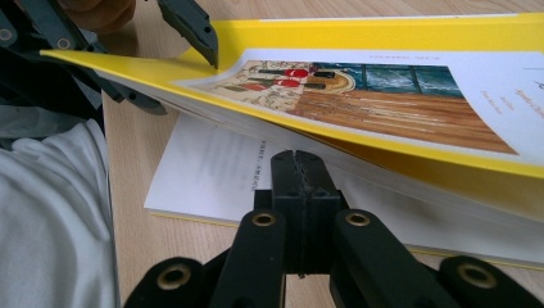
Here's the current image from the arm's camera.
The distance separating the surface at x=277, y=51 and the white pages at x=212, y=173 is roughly 10.0 cm.
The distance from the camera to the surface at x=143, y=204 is 16.5 cm.
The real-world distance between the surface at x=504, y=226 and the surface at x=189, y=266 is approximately 14.8 cm.
